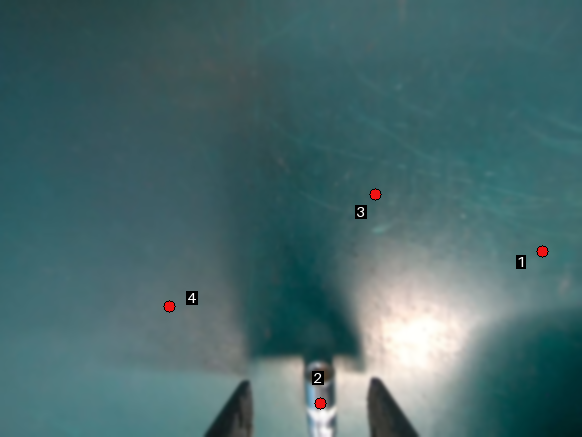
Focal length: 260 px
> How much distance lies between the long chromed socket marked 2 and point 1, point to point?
roughly 0.093 m
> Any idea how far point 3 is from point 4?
roughly 0.082 m
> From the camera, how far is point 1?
roughly 0.082 m
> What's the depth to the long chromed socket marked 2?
roughly 0.094 m
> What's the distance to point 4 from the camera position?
roughly 0.098 m
